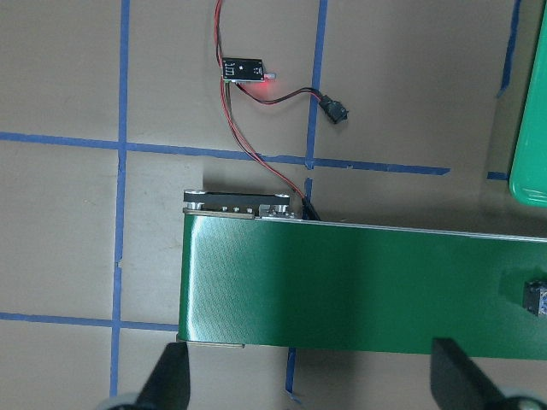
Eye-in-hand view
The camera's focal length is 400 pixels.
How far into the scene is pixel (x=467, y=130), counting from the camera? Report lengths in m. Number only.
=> 0.516
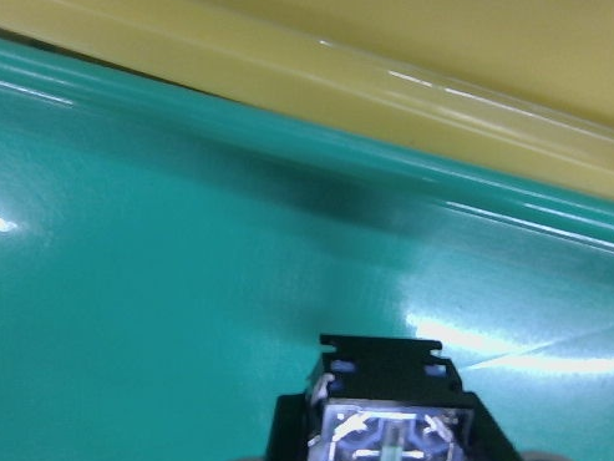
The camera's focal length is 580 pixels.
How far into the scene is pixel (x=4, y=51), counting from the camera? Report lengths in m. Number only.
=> 0.185
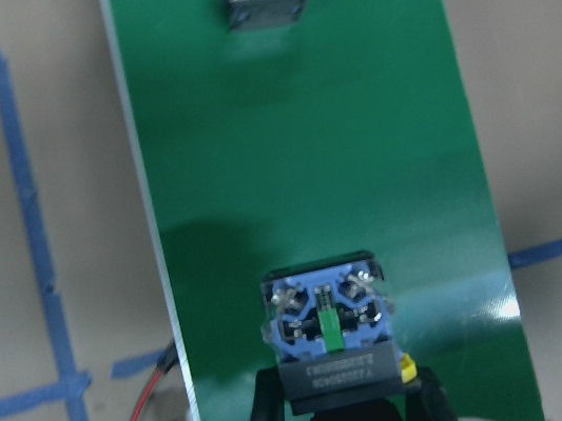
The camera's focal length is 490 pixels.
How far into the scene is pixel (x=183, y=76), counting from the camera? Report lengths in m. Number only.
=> 0.206
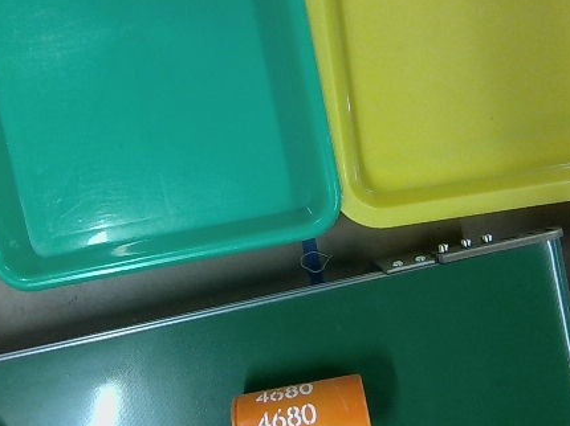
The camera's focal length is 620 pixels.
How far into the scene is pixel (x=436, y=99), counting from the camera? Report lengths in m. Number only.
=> 0.444
